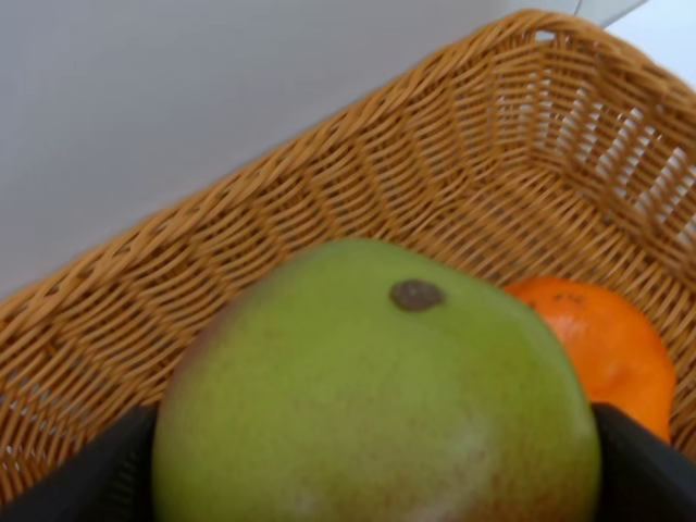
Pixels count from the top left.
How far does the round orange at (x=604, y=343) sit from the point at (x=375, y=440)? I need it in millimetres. ~136 mm
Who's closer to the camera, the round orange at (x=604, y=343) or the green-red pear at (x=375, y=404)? The green-red pear
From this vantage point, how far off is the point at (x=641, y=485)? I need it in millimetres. ~95 mm
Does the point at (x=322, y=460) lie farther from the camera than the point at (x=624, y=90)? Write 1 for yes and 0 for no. 0
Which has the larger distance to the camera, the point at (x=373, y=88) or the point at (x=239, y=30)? The point at (x=373, y=88)
